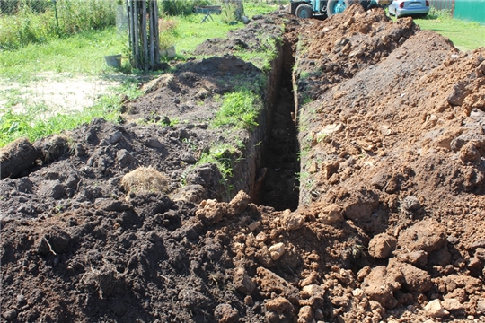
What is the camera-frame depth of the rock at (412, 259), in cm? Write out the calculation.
Opposite edges: (396, 256), (427, 256)
Real size parallel to the image plane ~ 27.5 cm
Size in pixels = 427 - 396 = 31 px
Focal length ~ 450 px
Depth = focal length * real size / size in pixels = 450 * 27.5 / 31 = 399.2 cm
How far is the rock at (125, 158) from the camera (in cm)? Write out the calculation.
Opposite edges: (118, 150), (130, 165)
Real size parallel to the image plane ~ 22.1 cm
Size in pixels = sqrt((130 - 118)**2 + (165 - 150)**2) = 19 px
Depth = focal length * real size / size in pixels = 450 * 22.1 / 19 = 523.4 cm
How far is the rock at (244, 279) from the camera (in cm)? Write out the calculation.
Opposite edges: (234, 270), (251, 294)
Real size parallel to the image plane ~ 23.4 cm
Size in pixels = sqrt((251 - 234)**2 + (294 - 270)**2) = 29 px
Depth = focal length * real size / size in pixels = 450 * 23.4 / 29 = 363.1 cm
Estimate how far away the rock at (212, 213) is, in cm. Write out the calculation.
Opposite edges: (195, 211), (227, 211)
Real size parallel to the image plane ~ 28.3 cm
Size in pixels = 227 - 195 = 32 px
Depth = focal length * real size / size in pixels = 450 * 28.3 / 32 = 398.0 cm
